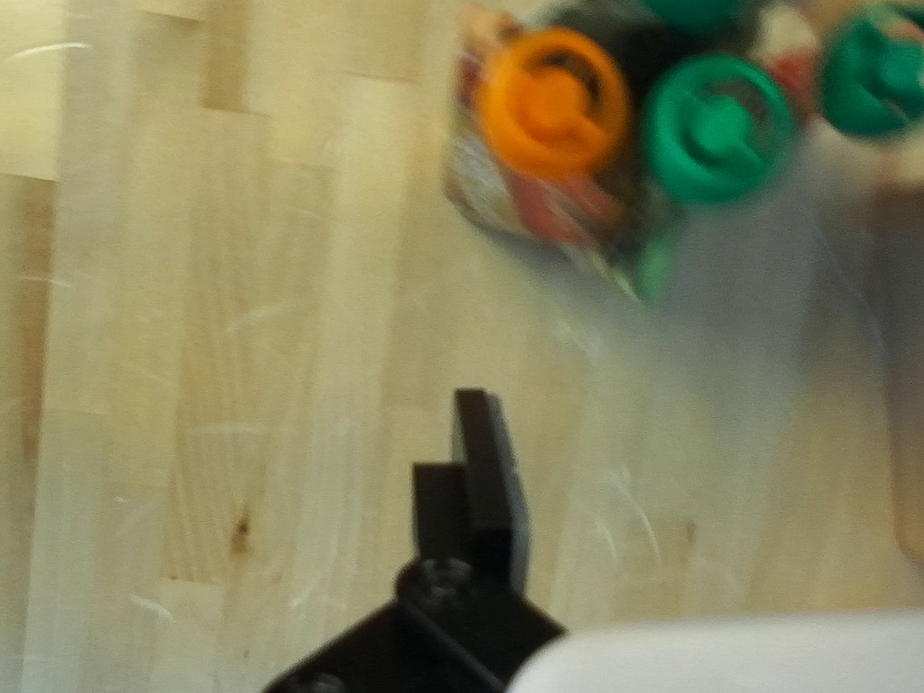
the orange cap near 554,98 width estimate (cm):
3.4
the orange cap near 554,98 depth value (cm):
19.9
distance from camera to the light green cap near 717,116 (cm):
20.0
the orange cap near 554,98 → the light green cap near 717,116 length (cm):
3.7
